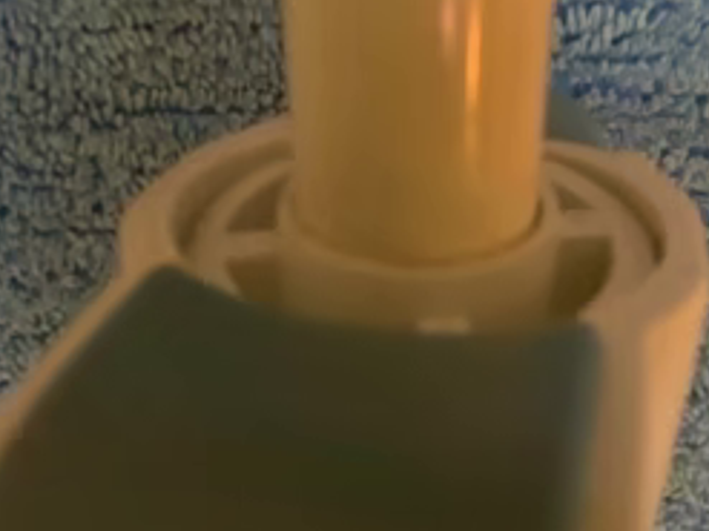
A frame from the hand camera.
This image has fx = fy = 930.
Q: Roughly how far is pixel (x=345, y=190) from pixel (x=429, y=150) in the actual scene? Reply in plain English.
A: Pixel (x=345, y=190) and pixel (x=429, y=150) are 0.8 centimetres apart.
Q: What distance is pixel (x=345, y=190) from the camera at? Reply in plain English.
A: The range from the camera to pixel (x=345, y=190) is 7.9 centimetres.
Q: Distance of pixel (x=388, y=70) relative to pixel (x=208, y=61)? Reply in plain English.
A: The distance separating pixel (x=208, y=61) and pixel (x=388, y=70) is roughly 3.0 centimetres.
Q: pixel (x=388, y=70) vs pixel (x=208, y=61), which is further away
Reply in plain English.
A: In this photo, of pixel (x=388, y=70) and pixel (x=208, y=61), the more distant one is pixel (x=208, y=61).
Q: How far away does pixel (x=233, y=41) sit from the point where this was shot? Reply in plain English.
A: From where the picture was taken, pixel (x=233, y=41) is about 9.6 centimetres away.
Q: Say whether pixel (x=397, y=179) is located less than 4 centimetres from the camera that shot this.
A: No
Q: Find the distance between pixel (x=443, y=47) and the camera. Reply in plain English.
A: From the lens, pixel (x=443, y=47) is about 7.3 centimetres away.
Q: Please report the distance between the lens and pixel (x=429, y=150). Reply in plain English.
A: The range from the camera to pixel (x=429, y=150) is 7.7 centimetres.
